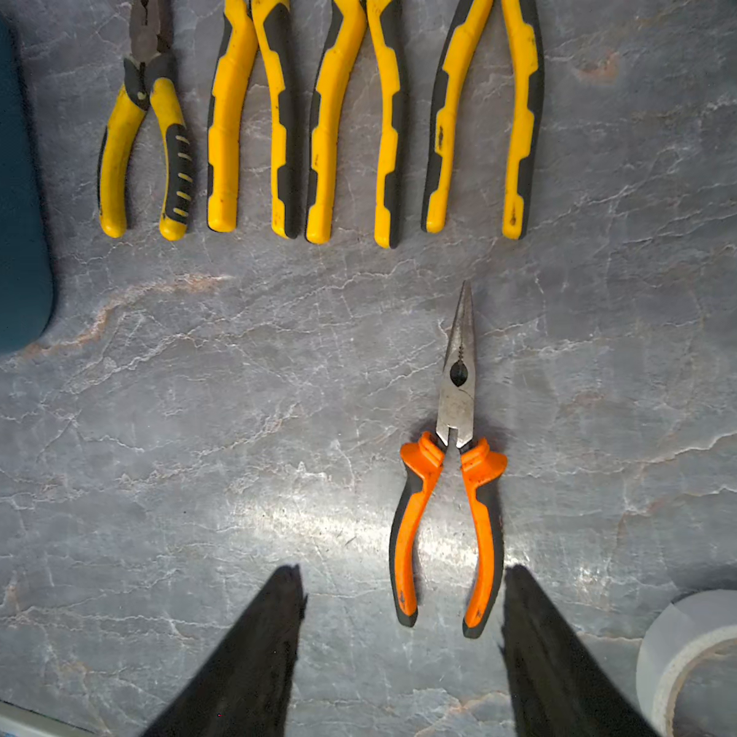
**Question:** Which way along the image's horizontal axis does the tape roll located at (714, 620) need to go to meet the pliers located at (423, 454)? Reply with left or right.
**Answer:** Left.

**Question:** Down or up in the picture: which way must the pliers located at (423, 454) go to end up at the tape roll located at (714, 620)?
**Answer:** Down.

